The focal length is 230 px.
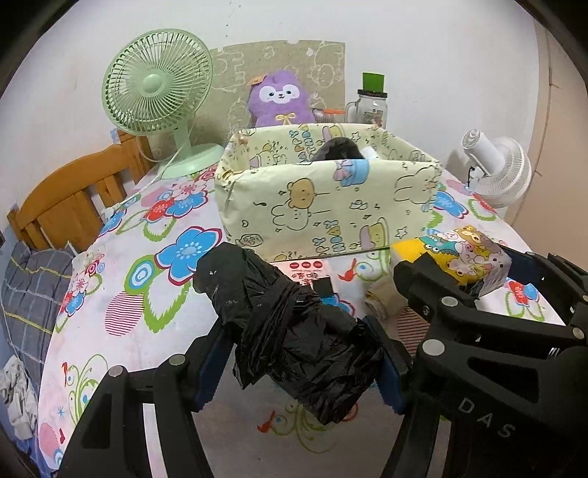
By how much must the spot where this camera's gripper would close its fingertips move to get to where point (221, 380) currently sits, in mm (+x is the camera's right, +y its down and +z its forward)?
(-54, 55, 9)

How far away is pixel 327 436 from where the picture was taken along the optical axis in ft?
0.361

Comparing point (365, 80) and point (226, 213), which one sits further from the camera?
point (365, 80)

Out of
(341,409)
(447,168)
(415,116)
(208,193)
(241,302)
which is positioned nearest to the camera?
(341,409)

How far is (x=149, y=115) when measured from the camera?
275 millimetres

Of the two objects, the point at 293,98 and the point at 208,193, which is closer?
the point at 208,193

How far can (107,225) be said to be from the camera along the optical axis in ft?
0.998

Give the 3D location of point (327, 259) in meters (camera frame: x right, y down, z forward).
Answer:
(0.030, 0.002, 0.219)

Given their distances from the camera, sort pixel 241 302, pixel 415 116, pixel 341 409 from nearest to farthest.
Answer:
pixel 341 409 < pixel 241 302 < pixel 415 116

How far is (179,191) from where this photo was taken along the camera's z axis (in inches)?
14.00

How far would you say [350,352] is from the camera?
3.47 inches

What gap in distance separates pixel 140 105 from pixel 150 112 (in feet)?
0.082

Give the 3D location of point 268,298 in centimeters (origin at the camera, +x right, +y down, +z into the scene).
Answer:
(-1.2, 1.8, 9.8)

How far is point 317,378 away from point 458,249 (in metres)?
0.110

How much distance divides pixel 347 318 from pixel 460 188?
40.9 cm

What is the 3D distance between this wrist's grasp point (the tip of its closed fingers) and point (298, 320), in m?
0.038

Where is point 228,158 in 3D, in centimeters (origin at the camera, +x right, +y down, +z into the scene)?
(-6.0, -8.7, 18.0)

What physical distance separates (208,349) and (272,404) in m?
0.080

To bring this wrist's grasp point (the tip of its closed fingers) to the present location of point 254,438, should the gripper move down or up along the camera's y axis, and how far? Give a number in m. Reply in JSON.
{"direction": "down", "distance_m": 0.083}

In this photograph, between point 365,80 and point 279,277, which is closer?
point 279,277

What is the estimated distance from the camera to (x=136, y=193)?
0.375m

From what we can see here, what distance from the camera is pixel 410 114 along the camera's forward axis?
0.543 meters

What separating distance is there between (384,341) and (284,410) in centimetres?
9.0

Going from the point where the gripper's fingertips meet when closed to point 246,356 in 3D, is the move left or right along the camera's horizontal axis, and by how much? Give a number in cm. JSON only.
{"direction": "left", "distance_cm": 2.1}

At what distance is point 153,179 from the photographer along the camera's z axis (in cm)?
40.1

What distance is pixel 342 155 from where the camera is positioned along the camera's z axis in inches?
8.89

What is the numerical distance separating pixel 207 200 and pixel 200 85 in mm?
223
